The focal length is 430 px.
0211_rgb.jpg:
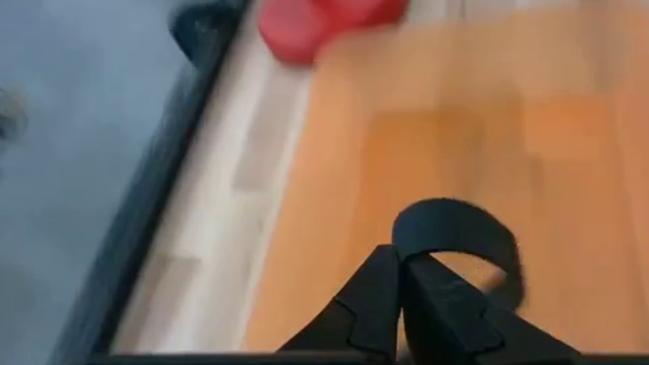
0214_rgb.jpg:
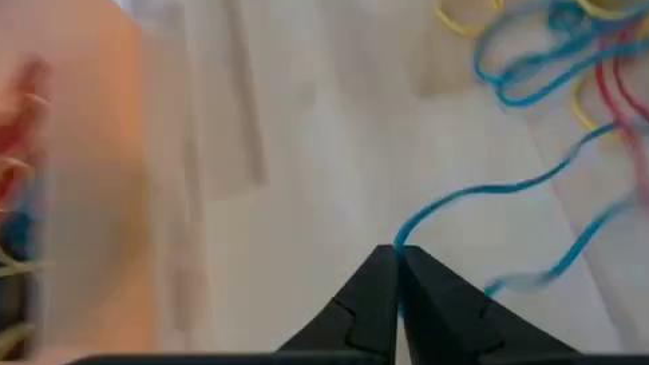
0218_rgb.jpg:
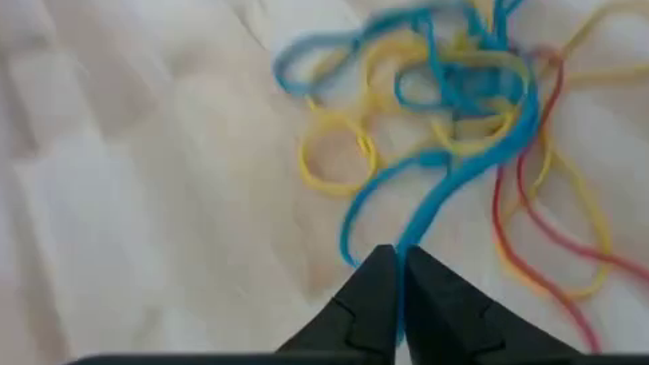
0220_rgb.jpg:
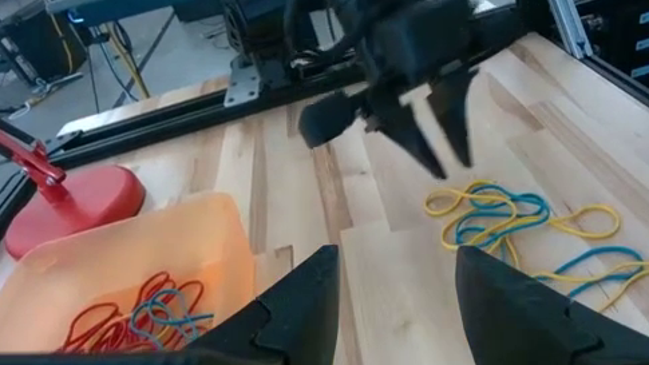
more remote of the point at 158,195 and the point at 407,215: the point at 158,195
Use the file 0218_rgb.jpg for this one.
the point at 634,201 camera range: 14 centimeters
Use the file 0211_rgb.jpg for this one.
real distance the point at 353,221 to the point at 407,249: 18 centimeters
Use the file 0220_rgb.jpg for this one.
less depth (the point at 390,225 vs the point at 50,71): the point at 390,225
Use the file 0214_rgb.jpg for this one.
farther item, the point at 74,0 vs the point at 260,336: the point at 74,0
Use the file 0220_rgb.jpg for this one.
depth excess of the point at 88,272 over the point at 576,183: 6 centimeters
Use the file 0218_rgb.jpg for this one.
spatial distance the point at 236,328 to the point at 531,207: 11 centimeters
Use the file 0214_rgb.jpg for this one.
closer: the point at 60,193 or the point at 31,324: the point at 60,193
